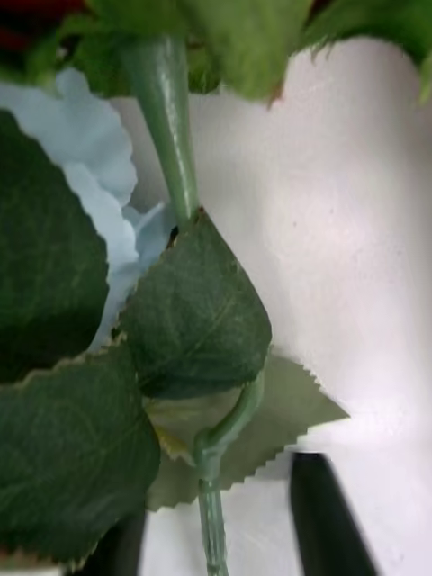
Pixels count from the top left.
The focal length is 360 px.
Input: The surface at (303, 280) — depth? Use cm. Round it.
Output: 9 cm.
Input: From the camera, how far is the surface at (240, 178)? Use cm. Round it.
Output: 9 cm.
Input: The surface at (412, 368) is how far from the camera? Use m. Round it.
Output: 0.10 m.
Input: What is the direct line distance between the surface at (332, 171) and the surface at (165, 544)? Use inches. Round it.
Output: 5 in.
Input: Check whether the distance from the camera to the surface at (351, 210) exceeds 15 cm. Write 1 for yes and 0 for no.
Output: 0
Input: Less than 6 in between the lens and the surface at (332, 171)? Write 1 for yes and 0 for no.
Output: 1
